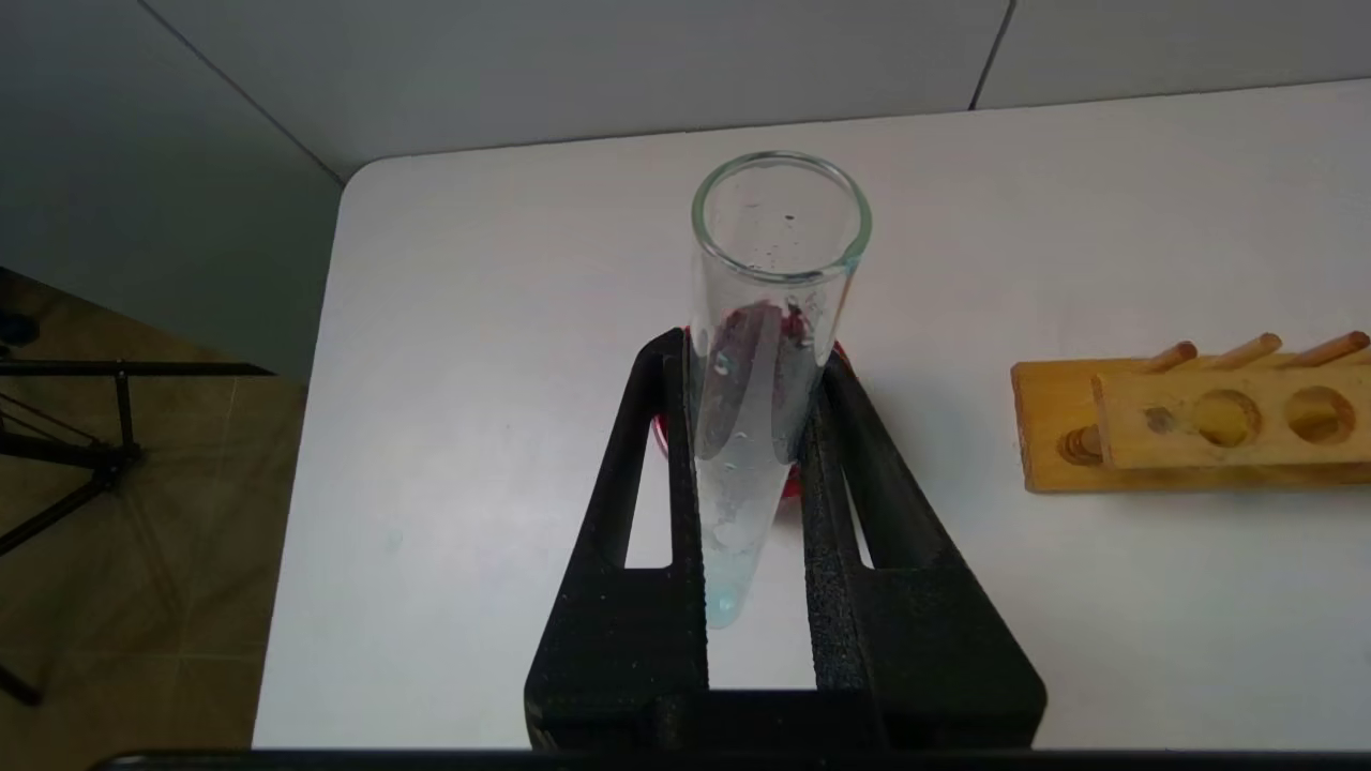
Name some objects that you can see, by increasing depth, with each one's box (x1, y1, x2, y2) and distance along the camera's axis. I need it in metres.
- wooden test tube rack: [1011, 332, 1371, 493]; 0.253 m
- black metal stand: [0, 361, 272, 706]; 1.311 m

